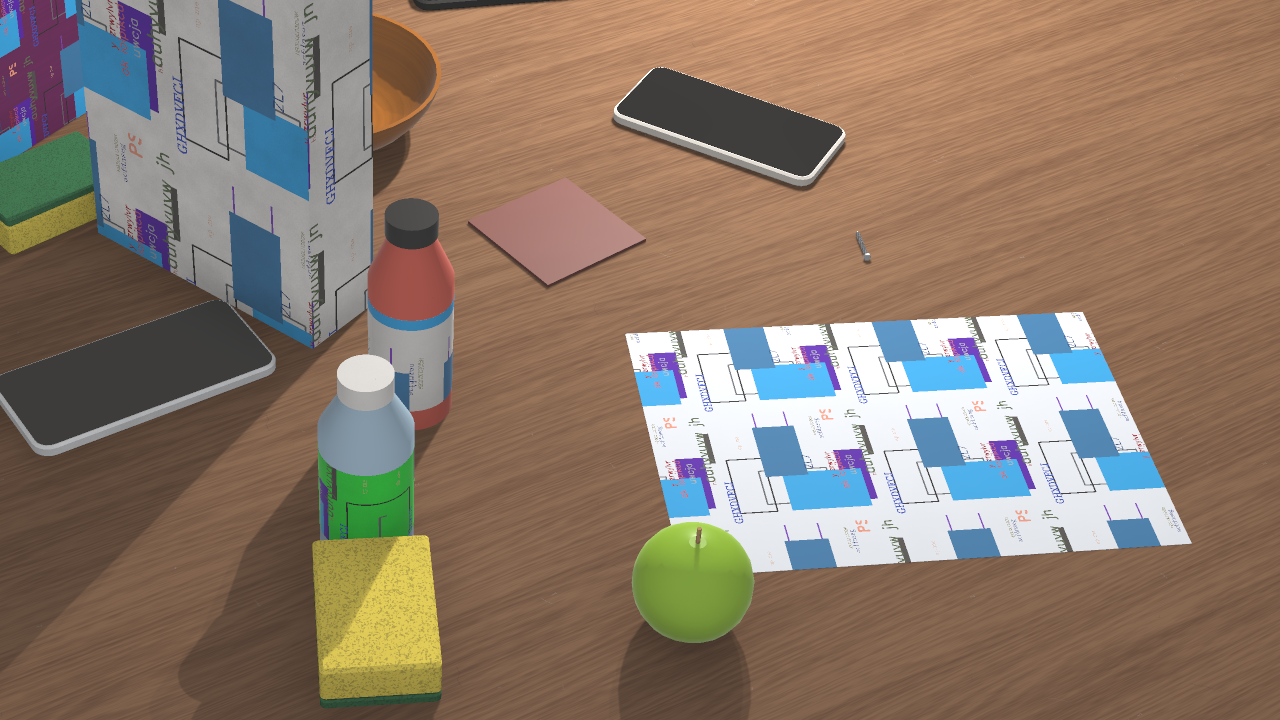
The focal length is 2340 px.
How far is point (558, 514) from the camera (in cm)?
132.5
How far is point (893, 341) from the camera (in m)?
1.463
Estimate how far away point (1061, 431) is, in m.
1.410
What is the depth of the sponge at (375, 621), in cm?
120.9
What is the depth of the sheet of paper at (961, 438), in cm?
142.8
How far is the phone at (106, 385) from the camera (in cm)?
138.8
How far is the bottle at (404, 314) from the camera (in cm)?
132.1
